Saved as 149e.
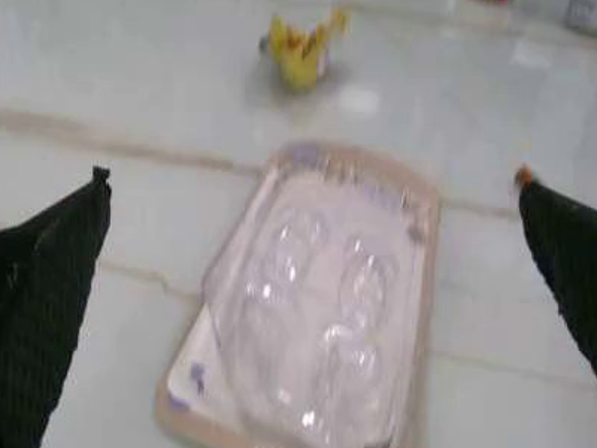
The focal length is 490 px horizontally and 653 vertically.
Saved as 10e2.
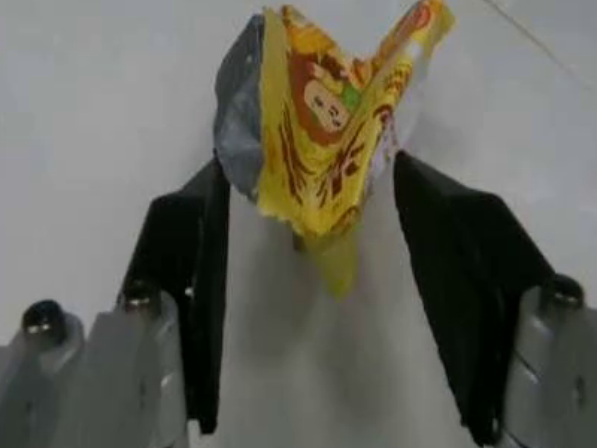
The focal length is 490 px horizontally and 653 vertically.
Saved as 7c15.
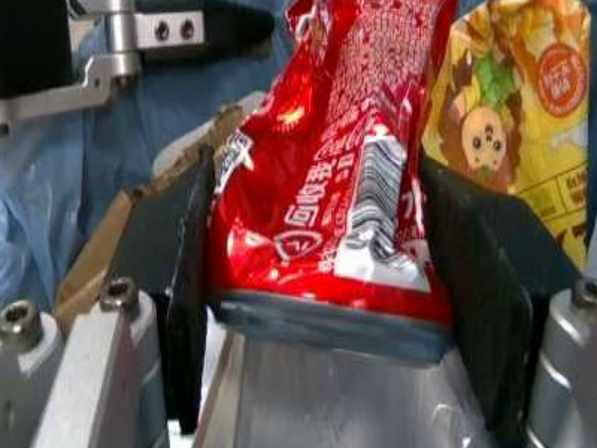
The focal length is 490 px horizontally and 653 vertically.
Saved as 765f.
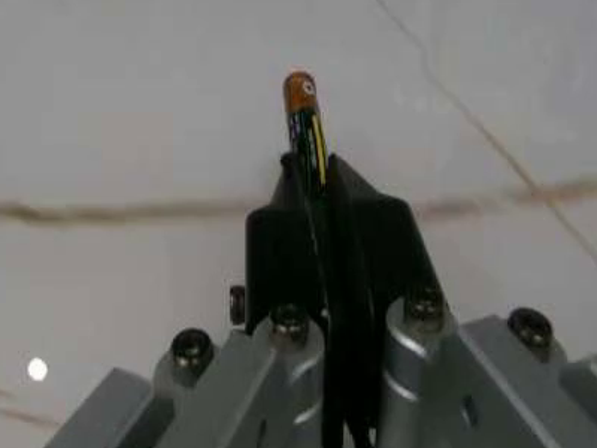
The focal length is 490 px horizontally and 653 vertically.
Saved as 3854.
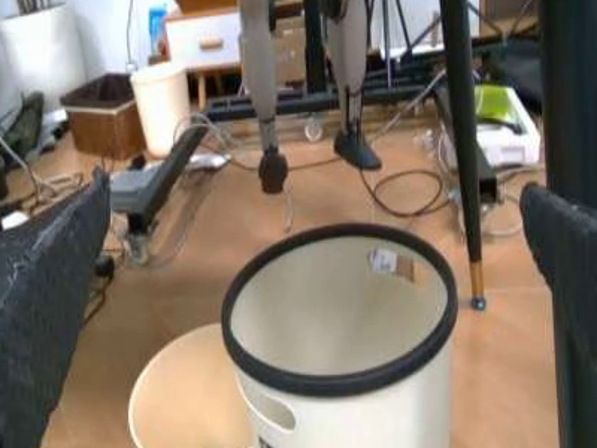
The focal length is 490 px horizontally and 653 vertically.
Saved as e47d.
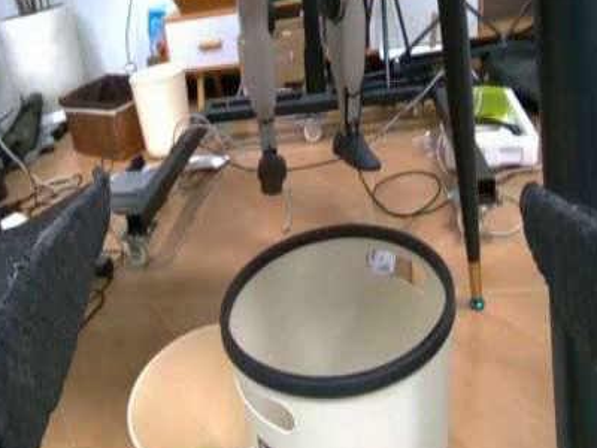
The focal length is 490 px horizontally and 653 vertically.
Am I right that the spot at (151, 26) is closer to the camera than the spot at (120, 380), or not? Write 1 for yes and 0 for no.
0
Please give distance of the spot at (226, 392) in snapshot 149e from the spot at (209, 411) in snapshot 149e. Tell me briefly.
0.4 inches
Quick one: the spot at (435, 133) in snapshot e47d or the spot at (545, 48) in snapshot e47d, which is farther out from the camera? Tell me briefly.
The spot at (435, 133) in snapshot e47d.
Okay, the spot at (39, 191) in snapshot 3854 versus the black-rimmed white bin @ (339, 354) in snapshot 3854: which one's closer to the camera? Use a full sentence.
The nearer one is the black-rimmed white bin @ (339, 354) in snapshot 3854.
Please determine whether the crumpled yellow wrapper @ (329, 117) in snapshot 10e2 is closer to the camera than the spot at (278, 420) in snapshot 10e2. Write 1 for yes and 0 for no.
0
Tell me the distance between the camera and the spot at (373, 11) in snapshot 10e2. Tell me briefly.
Roughly 8.4 inches.
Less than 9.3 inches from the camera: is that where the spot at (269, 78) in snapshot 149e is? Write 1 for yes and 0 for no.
0
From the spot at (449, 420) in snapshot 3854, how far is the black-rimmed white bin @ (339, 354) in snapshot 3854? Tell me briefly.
That's roughly 6.5 inches.
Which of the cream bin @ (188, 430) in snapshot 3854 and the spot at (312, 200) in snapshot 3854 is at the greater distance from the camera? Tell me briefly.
My answer is the spot at (312, 200) in snapshot 3854.
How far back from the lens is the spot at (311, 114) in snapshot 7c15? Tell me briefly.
5.4 inches or so.
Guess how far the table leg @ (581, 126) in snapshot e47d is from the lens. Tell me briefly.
Estimated at 10.9 inches.
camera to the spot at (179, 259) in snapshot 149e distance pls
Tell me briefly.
It's roughly 10.7 inches from the lens.
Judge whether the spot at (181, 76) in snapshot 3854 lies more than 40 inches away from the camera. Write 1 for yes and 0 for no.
1
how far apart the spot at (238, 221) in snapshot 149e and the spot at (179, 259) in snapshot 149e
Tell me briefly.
About 1.5 inches apart.
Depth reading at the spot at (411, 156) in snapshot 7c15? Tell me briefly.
The depth is 5.1 inches.
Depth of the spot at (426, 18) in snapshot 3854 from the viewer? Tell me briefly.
Roughly 93.6 inches.
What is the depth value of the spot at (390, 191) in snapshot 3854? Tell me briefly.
62.4 inches or so.
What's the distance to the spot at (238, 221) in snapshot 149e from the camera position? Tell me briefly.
It's about 11.3 inches away.
